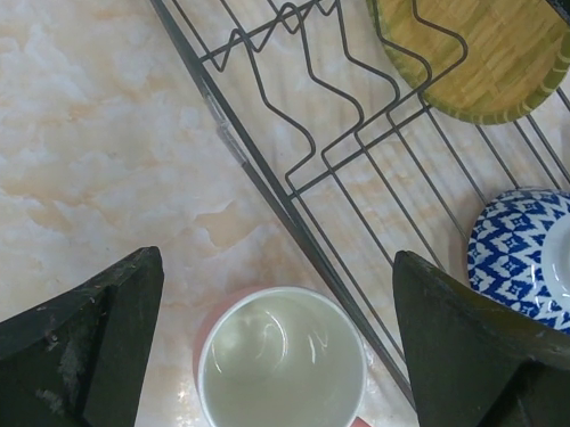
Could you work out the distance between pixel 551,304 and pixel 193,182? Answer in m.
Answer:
It's about 0.246 metres.
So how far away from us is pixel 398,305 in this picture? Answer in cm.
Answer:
14.4 centimetres or so.
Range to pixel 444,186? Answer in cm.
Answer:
Maybe 38.2 centimetres.
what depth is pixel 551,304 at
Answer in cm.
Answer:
Roughly 31.7 centimetres from the viewpoint.
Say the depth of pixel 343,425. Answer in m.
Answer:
Around 0.239 metres.
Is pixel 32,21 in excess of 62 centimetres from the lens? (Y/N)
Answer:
N
